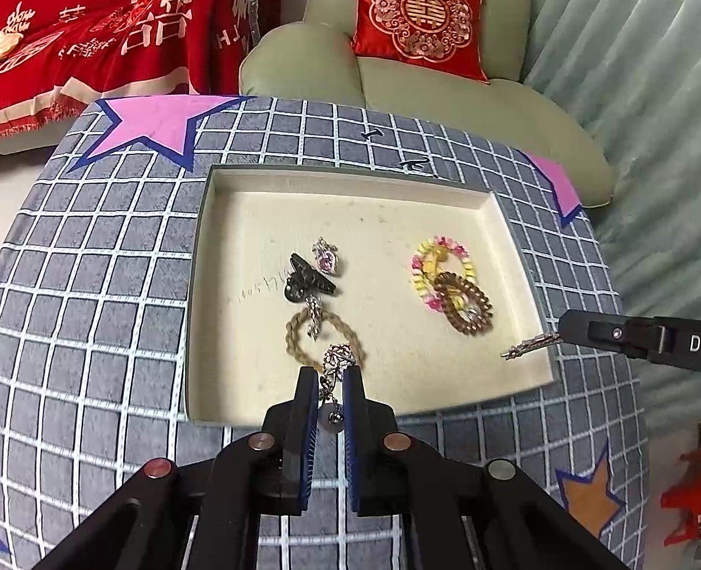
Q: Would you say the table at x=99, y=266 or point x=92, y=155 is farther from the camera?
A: point x=92, y=155
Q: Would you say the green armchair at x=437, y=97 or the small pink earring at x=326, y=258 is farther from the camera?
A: green armchair
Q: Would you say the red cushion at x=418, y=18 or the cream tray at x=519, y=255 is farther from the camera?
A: red cushion
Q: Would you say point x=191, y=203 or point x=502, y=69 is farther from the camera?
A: point x=502, y=69
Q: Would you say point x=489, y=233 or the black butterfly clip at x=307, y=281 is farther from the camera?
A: point x=489, y=233
